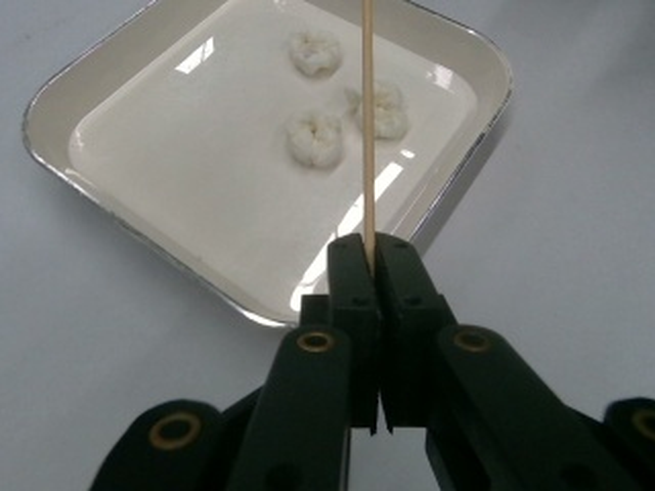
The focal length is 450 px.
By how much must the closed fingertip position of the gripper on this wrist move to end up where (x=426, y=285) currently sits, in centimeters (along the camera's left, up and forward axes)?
(-1.1, 0.0, -3.1)

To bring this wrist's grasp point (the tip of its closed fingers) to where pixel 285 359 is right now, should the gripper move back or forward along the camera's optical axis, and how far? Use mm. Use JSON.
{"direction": "back", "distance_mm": 47}

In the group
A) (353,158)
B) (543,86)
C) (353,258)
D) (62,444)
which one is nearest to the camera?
(353,258)

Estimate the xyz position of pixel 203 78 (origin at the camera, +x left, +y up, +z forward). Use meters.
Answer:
(0.055, 0.074, 0.195)

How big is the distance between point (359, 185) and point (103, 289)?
100 millimetres

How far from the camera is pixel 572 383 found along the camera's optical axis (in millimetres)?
143

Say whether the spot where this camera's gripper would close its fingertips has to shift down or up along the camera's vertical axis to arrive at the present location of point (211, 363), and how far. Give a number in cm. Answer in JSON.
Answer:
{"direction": "down", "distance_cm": 3.1}

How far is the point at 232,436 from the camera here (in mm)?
61

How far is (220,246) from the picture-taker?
16.0 cm

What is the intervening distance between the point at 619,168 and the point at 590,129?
0.83 inches

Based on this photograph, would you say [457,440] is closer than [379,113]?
Yes

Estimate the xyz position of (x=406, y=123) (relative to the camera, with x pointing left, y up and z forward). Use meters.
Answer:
(-0.032, 0.049, 0.180)

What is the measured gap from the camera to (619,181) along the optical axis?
0.583 ft

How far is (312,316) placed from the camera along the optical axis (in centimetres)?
8.3

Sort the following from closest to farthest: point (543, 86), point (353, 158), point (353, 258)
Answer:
point (353, 258), point (353, 158), point (543, 86)

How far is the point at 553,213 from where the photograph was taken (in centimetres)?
17.1

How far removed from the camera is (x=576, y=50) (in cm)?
21.0

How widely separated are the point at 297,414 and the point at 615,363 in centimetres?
13.4

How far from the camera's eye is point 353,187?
171mm

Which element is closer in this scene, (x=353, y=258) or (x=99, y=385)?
(x=353, y=258)

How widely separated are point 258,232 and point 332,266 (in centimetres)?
7.7

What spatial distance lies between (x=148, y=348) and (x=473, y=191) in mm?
132

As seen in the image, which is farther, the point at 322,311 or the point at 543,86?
the point at 543,86

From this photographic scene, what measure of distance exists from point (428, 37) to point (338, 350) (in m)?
0.173

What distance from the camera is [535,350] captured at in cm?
14.8

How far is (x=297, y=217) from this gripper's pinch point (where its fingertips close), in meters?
0.058

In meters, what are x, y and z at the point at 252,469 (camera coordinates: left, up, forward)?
(0.008, -0.024, 0.048)
